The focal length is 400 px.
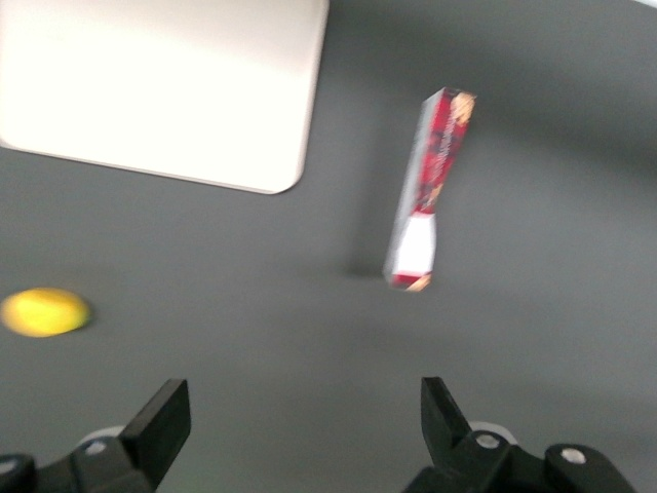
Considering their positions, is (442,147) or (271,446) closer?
(442,147)

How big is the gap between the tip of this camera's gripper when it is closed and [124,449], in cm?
7.1

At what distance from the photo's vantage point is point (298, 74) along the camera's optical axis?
483 millimetres

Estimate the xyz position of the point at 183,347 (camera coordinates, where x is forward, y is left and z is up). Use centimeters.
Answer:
(54.3, 20.3, -13.1)

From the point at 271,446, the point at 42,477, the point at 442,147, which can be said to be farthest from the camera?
the point at 271,446

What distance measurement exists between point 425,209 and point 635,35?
36.8cm

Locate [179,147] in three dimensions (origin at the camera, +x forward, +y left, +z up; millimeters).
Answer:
(490, 188, 129)

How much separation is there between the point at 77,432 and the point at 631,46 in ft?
3.011

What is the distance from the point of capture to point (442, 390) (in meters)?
0.132

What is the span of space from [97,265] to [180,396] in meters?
0.443

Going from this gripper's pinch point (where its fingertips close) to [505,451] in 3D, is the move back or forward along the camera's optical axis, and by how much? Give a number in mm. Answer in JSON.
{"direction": "back", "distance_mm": 65}

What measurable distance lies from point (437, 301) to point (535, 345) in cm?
17.2

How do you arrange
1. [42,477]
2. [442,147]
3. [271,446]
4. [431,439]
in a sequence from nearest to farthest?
[42,477] < [431,439] < [442,147] < [271,446]

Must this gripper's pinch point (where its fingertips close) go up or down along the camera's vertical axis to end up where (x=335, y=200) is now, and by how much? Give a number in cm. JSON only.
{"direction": "up", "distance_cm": 11.9}

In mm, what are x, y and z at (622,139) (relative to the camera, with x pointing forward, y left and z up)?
(547, -403, 156)

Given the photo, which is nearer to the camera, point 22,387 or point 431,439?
point 431,439

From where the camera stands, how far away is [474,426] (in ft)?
1.966

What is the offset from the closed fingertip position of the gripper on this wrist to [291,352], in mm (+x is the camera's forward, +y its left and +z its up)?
(392, 44, -88)

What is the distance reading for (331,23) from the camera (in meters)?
0.479

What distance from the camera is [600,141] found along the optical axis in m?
0.544

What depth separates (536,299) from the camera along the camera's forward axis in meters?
0.572

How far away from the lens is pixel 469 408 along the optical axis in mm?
597

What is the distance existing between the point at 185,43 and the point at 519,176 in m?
0.458

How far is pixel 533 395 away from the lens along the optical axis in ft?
1.983

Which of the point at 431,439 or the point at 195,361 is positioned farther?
the point at 195,361

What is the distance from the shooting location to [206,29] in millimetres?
465

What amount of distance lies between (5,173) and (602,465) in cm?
61.3
